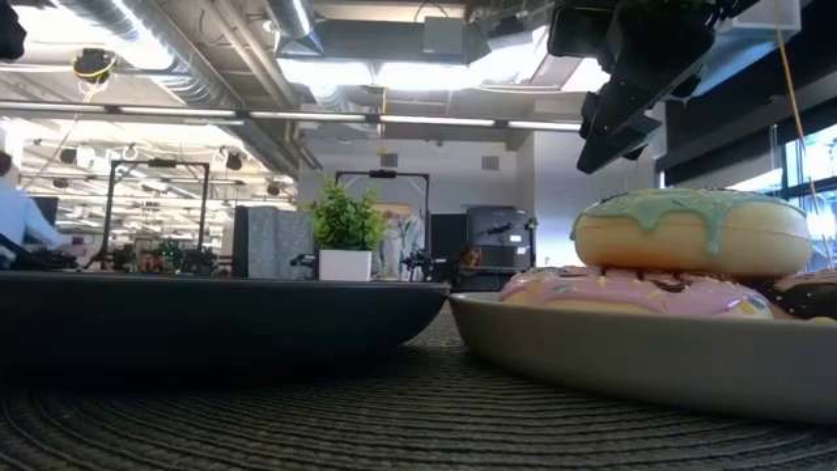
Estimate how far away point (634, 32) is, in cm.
26.1
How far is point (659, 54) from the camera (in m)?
0.263
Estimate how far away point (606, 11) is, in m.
0.300
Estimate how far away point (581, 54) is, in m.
0.339
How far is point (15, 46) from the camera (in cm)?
20.3
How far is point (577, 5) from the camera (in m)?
0.301
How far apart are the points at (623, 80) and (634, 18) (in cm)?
3.6
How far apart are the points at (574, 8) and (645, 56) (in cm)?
7.2
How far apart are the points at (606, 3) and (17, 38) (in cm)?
34.2
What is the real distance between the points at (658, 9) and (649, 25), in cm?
0.9
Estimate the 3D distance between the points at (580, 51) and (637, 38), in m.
0.079
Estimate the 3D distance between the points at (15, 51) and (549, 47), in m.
0.335
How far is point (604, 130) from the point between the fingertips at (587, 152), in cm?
2.4
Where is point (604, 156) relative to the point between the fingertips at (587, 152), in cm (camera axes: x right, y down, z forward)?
2.0, -0.1, 2.0
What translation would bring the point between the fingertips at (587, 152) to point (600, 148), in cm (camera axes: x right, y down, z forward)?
1.8, -0.7, 2.3
